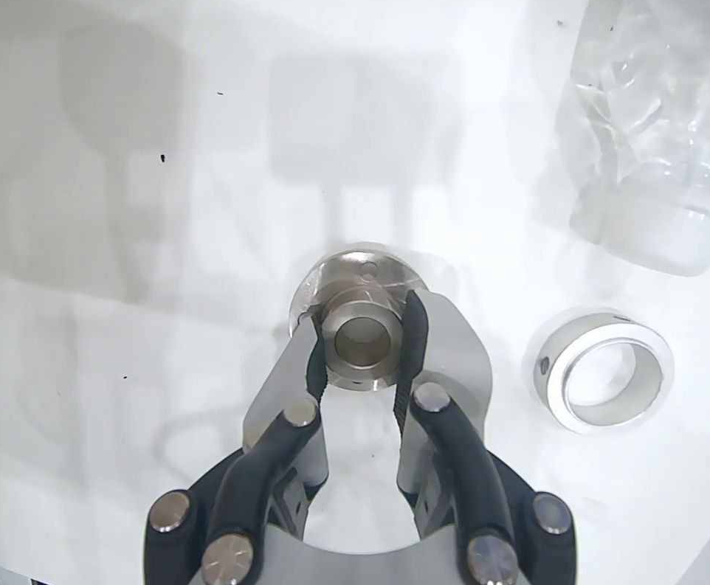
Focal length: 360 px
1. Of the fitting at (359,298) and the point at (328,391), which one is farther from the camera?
That's the point at (328,391).
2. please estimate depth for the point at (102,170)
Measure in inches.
Maybe 6 inches.
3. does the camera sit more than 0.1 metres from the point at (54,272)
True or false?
True.
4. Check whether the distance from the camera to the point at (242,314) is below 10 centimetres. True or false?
False.
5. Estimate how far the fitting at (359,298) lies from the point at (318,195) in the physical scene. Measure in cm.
It comes to 4 centimetres.
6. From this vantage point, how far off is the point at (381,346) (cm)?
Approximately 13 centimetres.
